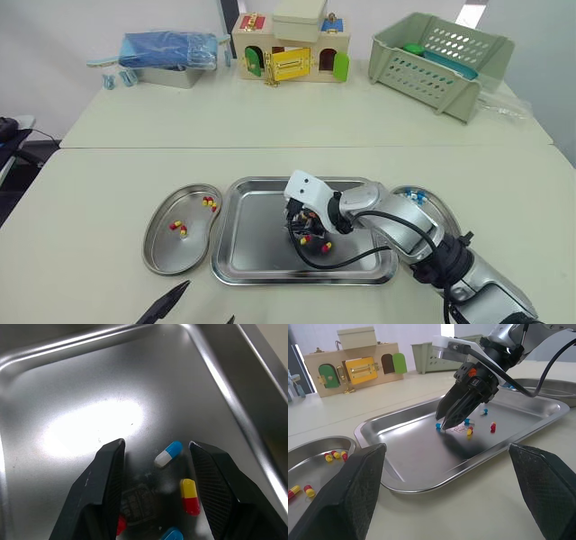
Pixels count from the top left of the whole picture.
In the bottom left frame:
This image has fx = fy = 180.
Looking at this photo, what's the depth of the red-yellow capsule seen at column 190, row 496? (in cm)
Around 10.1 cm.
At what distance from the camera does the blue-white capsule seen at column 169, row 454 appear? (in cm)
11.2 cm or so.
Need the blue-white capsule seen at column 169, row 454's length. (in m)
Around 0.021 m long.
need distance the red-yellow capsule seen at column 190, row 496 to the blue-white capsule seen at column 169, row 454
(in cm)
About 2.8 cm.
